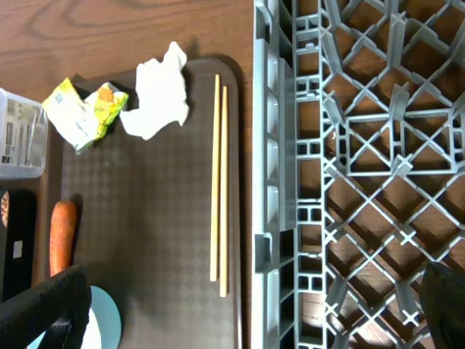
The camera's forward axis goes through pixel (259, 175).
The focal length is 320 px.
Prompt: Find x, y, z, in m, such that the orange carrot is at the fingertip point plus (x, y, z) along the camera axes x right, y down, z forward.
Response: (-0.258, 0.014, 0.326)

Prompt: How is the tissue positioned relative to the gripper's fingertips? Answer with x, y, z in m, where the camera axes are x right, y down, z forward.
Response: (-0.118, -0.144, 0.287)

